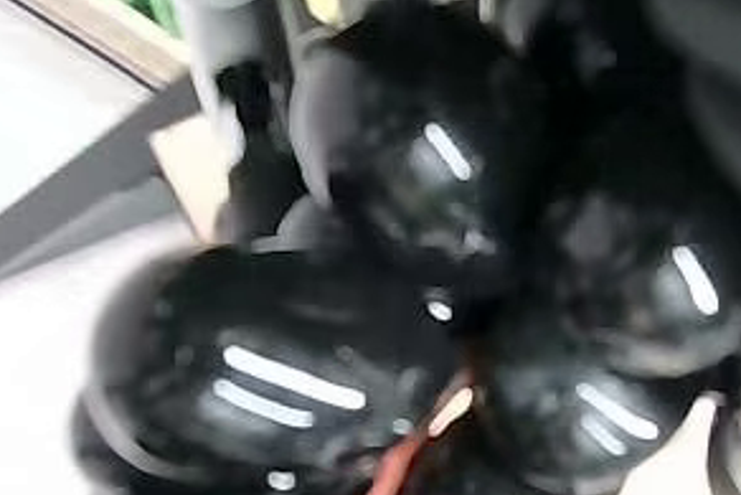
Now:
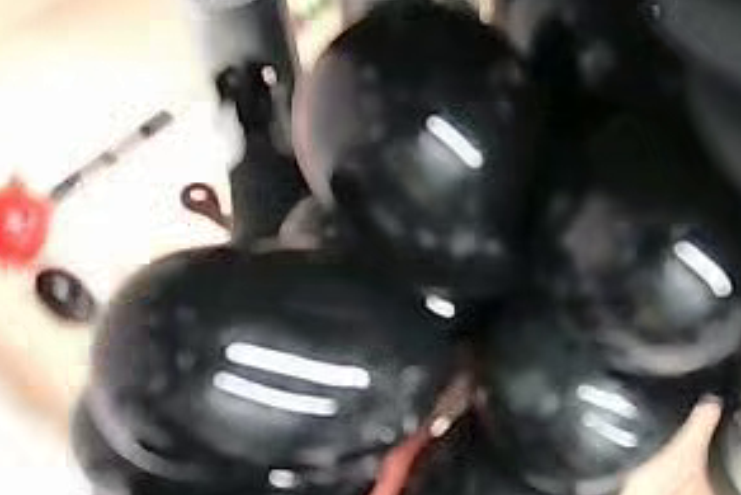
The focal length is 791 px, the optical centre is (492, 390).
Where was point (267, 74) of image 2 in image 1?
on the gripper
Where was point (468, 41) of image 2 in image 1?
on the gripper
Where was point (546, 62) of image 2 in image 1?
on the gripper
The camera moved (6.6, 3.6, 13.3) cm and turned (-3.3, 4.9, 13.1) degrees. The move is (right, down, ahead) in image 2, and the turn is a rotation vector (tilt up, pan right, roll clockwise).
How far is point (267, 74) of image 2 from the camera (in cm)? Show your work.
Same point in image 1: it moves with the camera, so can't triangulate
Depth: about 12.5 cm
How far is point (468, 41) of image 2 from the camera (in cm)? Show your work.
Same point in image 1: it moves with the camera, so can't triangulate
Depth: about 7.3 cm
